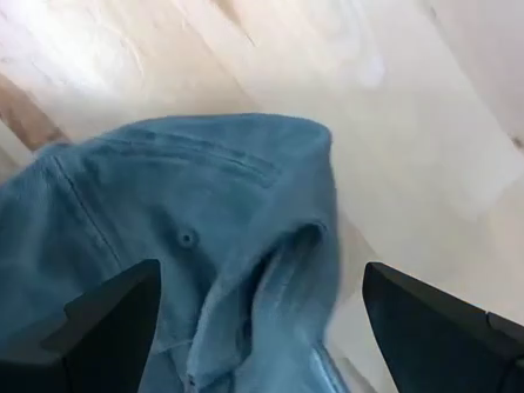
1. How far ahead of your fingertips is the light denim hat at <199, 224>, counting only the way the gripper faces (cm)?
6.1 cm
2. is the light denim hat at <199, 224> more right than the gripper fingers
no
